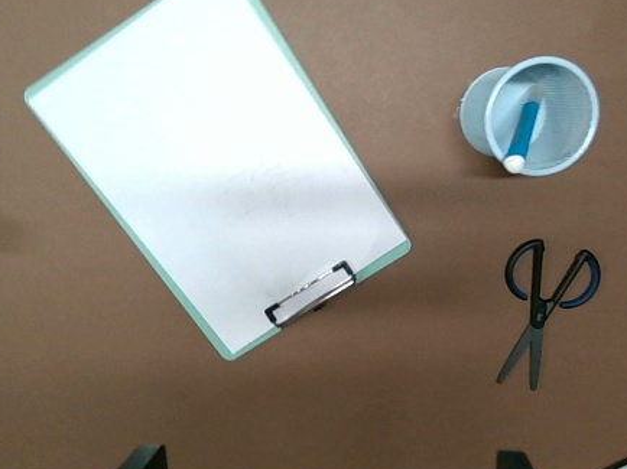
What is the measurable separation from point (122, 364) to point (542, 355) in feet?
1.422

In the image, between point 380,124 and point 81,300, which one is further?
point 81,300

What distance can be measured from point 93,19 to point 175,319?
28.2 cm

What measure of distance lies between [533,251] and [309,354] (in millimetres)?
249

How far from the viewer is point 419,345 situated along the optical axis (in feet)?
1.853

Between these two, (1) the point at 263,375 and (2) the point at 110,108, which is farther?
(1) the point at 263,375

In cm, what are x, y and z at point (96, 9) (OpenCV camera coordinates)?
(-18.5, -19.4, 51.0)

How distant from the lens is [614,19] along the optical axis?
48.9cm

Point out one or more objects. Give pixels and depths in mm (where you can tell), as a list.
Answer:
- blue marker (528, 132): 435 mm
- light-blue mesh cup (484, 114)

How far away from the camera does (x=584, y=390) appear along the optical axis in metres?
0.568

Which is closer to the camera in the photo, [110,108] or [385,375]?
[110,108]

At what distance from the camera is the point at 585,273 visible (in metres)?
0.539

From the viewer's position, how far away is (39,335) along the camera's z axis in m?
0.577

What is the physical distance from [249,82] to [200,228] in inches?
5.62

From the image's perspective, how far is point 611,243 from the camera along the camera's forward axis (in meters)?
0.533

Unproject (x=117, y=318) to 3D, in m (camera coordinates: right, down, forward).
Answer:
(-0.192, 0.083, 0.571)

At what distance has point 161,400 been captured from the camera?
0.588m

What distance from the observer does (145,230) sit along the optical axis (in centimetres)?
54.8
